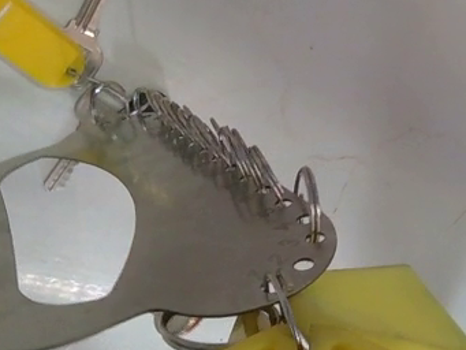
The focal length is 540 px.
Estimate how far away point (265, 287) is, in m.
0.102
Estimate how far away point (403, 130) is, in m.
0.355
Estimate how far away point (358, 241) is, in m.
0.361
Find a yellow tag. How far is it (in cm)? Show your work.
Location: (0, 19)
Opposite edges: (6, 58), (40, 14)
Span in pixels = √((40 - 6)² + (58 - 14)²) = 56 px
Actual span ≈ 2.2 cm
Depth = focal length × actual span / span in pixels = 540 × 2.2 / 56 = 21.2 cm
